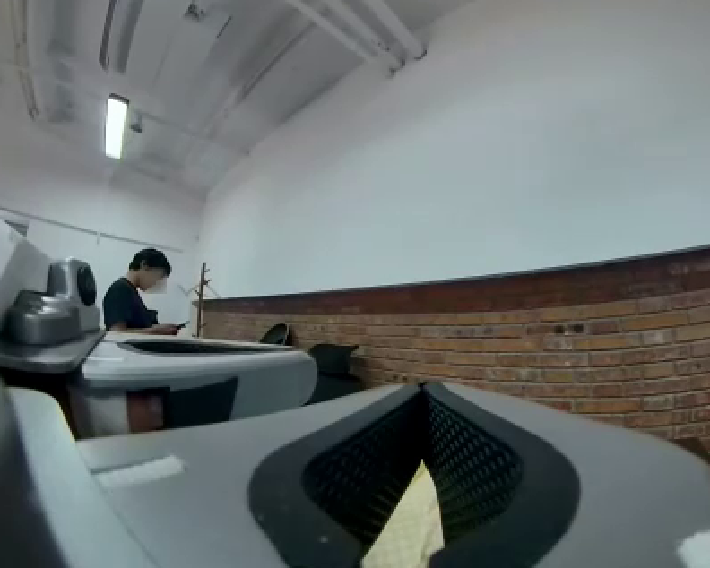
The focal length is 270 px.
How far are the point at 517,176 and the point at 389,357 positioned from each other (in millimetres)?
1066

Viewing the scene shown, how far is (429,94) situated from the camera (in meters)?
1.191

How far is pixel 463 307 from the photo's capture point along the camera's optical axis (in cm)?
112.2

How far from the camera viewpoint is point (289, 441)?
3.16 inches

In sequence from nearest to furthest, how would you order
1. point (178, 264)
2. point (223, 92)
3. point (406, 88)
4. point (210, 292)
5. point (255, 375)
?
point (255, 375), point (406, 88), point (223, 92), point (210, 292), point (178, 264)

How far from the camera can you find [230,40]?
1620 millimetres

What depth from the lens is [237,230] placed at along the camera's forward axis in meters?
2.816

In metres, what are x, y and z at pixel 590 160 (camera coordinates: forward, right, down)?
(0.641, 0.804, -0.424)

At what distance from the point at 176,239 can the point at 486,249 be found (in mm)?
4287

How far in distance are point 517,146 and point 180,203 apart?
4.519 m

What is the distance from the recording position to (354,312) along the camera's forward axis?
1.626m

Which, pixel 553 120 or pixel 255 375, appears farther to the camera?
pixel 553 120

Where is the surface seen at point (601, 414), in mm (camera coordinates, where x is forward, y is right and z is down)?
(677, 841, 517)

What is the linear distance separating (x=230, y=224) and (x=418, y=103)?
2518 mm

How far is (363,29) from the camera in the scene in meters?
1.142

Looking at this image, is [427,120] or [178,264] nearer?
[427,120]

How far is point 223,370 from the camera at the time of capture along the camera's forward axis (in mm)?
111

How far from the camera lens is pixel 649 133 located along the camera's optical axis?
0.471m

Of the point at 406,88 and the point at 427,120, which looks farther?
the point at 406,88

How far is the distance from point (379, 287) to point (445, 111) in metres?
0.948

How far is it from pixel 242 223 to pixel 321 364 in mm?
1877

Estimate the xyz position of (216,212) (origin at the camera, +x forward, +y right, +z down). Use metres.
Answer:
(3.559, -1.912, -0.913)

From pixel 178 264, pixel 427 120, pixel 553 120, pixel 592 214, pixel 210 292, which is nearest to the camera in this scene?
pixel 592 214
